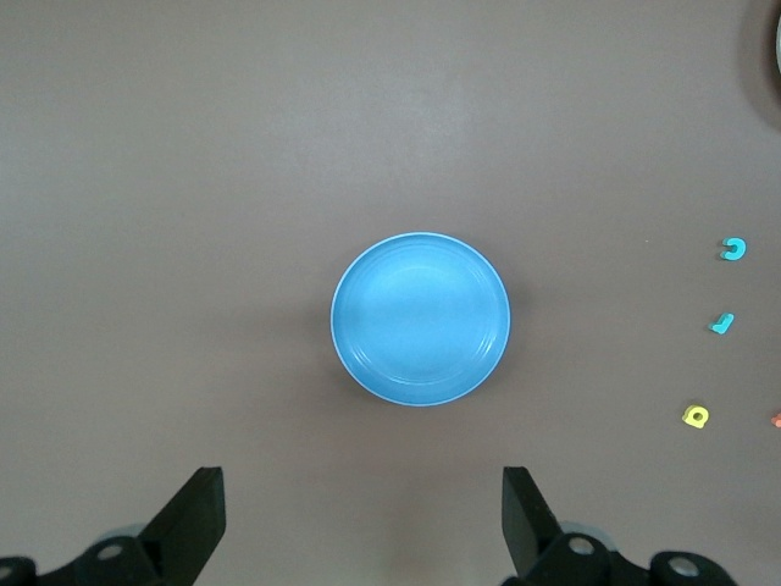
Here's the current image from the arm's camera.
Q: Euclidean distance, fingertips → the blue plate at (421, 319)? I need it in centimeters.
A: 37.7 cm.
